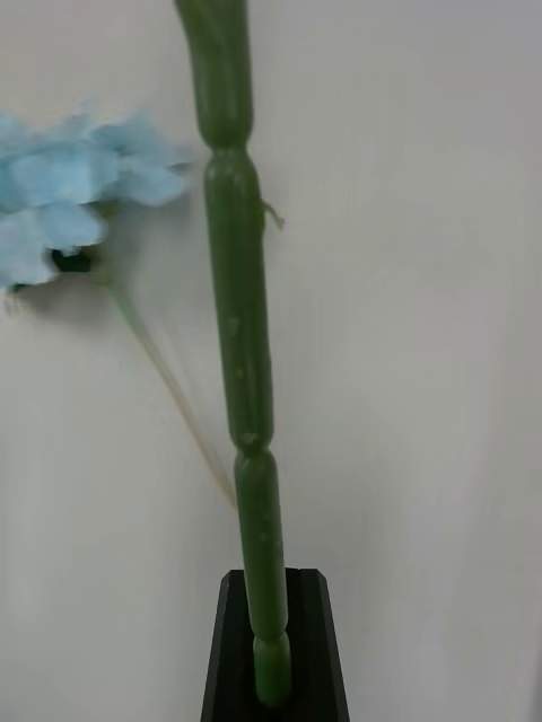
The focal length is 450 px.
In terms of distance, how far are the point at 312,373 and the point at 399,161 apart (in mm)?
131

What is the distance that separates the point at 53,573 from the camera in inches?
14.45

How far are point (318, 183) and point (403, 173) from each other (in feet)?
0.160

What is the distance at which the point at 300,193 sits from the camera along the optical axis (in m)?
0.269

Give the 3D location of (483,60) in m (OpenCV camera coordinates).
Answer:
(0.114, -0.158, 0.229)

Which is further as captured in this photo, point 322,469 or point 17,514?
point 17,514

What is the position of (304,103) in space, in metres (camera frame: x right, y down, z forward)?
(0.024, -0.156, 0.265)

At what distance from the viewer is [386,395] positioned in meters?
0.256

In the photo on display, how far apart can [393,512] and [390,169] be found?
19.7 centimetres

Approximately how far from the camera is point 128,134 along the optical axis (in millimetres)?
245

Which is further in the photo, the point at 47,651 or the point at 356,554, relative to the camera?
the point at 47,651

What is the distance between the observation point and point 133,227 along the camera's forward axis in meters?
0.317

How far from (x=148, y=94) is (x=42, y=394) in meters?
0.242

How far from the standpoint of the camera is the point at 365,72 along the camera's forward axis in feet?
0.823

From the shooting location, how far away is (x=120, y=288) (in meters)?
0.324

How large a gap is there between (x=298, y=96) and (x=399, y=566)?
0.943 feet

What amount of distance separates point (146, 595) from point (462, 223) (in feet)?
1.084

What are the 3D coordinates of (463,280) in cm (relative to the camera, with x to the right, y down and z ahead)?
(10.7, -4.4, 23.8)

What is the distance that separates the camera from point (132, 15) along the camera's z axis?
30.8 centimetres

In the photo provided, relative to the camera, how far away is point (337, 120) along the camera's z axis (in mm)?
258

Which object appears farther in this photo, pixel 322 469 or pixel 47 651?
pixel 47 651
